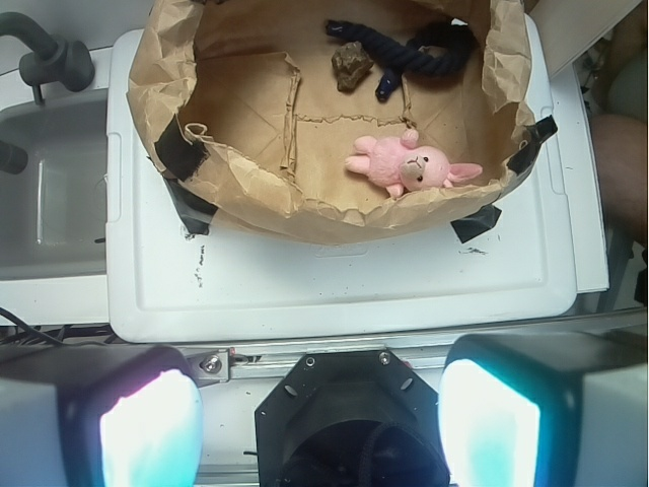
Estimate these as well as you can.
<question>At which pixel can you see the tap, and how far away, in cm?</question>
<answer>(x=69, y=67), 30.0cm</answer>
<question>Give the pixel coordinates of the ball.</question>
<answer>Can't see any ball.</answer>
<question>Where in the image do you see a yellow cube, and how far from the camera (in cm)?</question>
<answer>Not in the image.</answer>
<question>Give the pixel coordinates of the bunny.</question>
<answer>(x=406, y=167)</answer>
